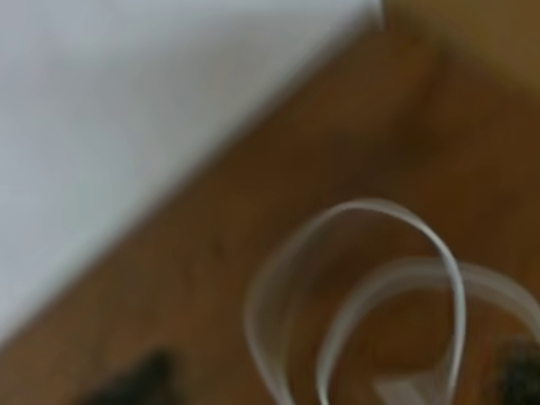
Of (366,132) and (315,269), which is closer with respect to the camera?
(315,269)

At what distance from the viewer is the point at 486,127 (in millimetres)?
272

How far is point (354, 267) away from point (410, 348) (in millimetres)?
49

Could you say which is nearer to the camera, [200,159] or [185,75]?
[185,75]

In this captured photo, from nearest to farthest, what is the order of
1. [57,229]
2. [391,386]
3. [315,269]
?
[391,386] < [315,269] < [57,229]

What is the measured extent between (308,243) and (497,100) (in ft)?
0.436

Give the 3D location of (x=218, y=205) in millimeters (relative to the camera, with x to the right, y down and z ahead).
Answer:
(-29, 2, 303)

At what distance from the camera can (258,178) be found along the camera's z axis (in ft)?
0.996

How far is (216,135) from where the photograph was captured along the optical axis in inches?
12.80

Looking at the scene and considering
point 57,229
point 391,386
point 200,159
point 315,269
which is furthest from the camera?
point 200,159

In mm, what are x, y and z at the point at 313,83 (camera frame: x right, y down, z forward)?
(28, -75, 324)

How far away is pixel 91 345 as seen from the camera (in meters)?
0.286

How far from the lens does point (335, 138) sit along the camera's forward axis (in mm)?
300

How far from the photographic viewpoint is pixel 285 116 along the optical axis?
1.044 ft

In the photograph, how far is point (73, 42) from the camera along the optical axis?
23.6 centimetres

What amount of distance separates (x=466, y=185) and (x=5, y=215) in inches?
9.10

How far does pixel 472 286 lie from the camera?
9.32 inches

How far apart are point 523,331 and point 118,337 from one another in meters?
0.205

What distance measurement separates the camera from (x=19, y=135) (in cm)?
24.6

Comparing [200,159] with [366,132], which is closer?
[366,132]

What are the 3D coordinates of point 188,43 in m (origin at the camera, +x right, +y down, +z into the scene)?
(-0.041, -0.082, 0.275)

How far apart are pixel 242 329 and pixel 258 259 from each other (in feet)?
0.125

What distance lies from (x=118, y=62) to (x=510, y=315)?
219mm
